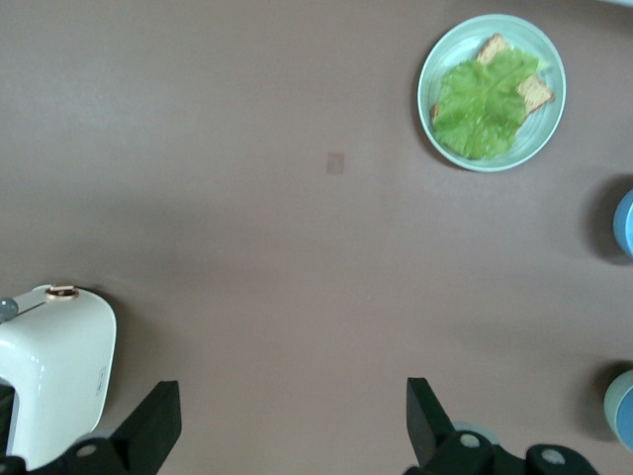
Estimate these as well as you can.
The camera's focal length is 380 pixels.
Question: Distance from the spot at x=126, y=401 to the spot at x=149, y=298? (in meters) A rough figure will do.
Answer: Approximately 0.17 m.

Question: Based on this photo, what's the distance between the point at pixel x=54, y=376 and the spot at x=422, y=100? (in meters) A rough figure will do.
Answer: Approximately 0.57 m.

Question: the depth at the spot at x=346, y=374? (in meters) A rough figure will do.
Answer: Approximately 0.59 m.

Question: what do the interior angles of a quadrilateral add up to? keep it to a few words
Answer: 360 degrees

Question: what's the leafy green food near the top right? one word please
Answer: lettuce

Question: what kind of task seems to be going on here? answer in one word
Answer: sandwich-making

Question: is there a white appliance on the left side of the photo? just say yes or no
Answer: yes

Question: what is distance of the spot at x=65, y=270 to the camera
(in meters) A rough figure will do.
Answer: Approximately 0.56 m.

